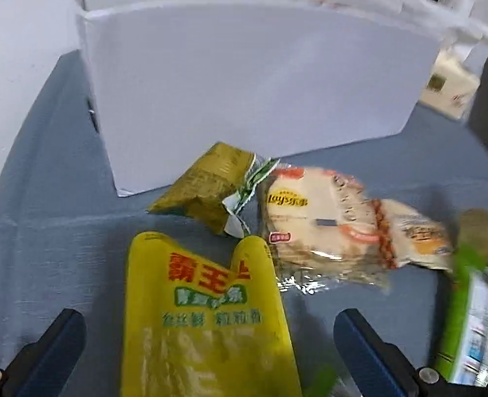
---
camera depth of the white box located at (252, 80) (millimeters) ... 160
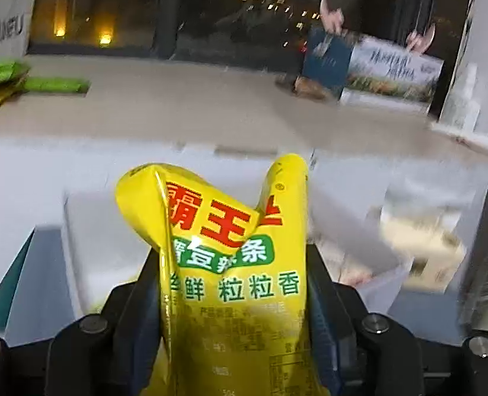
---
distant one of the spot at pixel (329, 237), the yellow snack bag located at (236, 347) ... spot at pixel (329, 237)
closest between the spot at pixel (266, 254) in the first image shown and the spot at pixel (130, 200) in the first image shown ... spot at pixel (266, 254) in the first image shown
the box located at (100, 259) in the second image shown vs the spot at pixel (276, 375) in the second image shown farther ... box located at (100, 259) in the second image shown
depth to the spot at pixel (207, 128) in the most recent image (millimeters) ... 508
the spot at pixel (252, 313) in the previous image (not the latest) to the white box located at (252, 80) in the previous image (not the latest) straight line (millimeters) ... 120
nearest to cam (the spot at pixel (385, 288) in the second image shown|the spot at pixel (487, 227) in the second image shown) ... spot at pixel (385, 288) in the second image shown
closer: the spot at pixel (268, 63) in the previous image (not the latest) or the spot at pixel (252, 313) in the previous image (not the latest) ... spot at pixel (252, 313) in the previous image (not the latest)
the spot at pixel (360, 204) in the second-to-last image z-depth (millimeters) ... 186
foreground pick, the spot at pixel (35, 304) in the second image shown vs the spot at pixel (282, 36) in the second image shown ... spot at pixel (35, 304) in the second image shown
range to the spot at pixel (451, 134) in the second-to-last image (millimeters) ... 324
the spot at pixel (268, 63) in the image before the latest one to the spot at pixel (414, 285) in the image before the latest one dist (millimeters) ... 165
